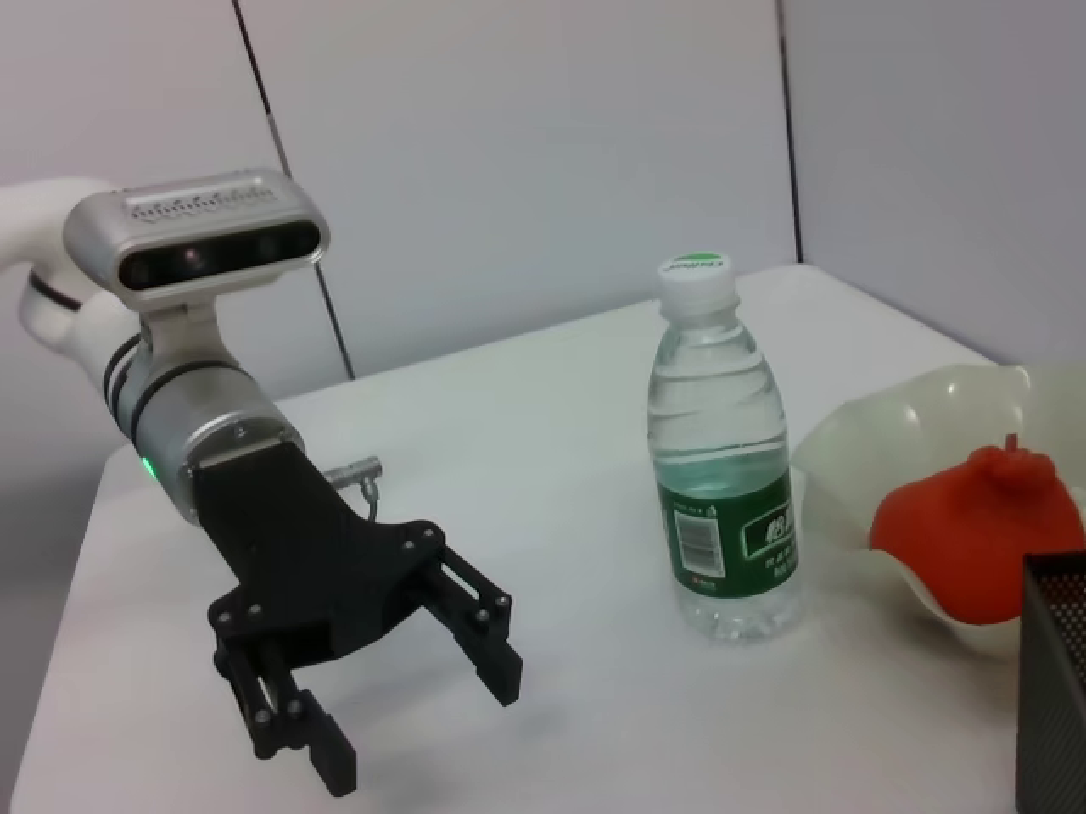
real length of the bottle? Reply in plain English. The estimated length of the bottle is 180 mm.
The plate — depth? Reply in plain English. In camera coordinates, the plate has a depth of 551 mm.
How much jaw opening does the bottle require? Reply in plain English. The bottle is approximately 59 mm in width.
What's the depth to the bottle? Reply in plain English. The bottle is at a depth of 436 mm.
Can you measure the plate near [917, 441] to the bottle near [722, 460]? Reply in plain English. Straight-line distance, the plate to the bottle: 168 mm.
